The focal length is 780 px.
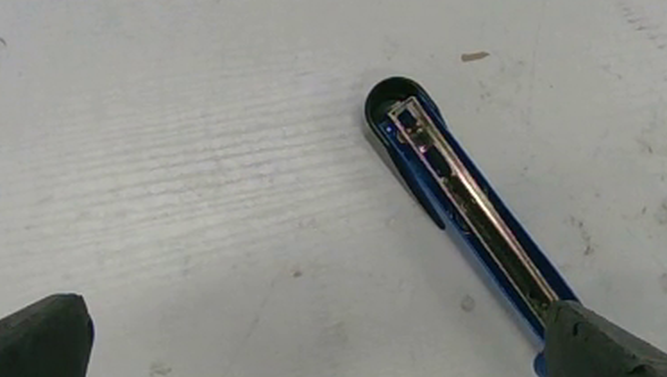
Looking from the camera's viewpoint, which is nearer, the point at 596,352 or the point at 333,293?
the point at 596,352

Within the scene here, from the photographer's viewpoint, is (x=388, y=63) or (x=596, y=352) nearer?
(x=596, y=352)

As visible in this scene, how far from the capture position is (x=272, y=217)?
337mm

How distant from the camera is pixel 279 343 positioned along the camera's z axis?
0.334 m

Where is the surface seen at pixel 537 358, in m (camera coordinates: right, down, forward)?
(0.090, 0.075, 0.336)

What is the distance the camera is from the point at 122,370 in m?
0.328

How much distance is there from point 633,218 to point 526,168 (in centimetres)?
5.5

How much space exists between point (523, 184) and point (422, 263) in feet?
0.189

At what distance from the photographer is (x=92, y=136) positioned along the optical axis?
0.332m

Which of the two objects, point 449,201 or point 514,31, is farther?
point 514,31

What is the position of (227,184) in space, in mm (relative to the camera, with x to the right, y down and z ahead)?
(-45, -1, 336)

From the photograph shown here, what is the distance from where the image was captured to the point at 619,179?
35.1cm

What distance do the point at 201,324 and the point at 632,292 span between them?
19.4 cm

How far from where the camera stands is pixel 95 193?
0.331m

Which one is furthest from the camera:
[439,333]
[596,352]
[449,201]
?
[439,333]

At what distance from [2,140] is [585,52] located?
0.849ft

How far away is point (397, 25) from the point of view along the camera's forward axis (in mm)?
346

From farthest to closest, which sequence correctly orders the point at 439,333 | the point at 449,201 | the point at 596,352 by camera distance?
the point at 439,333
the point at 449,201
the point at 596,352

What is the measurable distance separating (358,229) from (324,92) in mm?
62

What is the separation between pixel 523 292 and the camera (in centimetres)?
32.0

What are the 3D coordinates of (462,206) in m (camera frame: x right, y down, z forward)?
(0.053, 0.008, 0.317)

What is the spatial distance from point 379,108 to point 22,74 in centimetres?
15.2

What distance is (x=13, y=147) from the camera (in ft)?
1.079
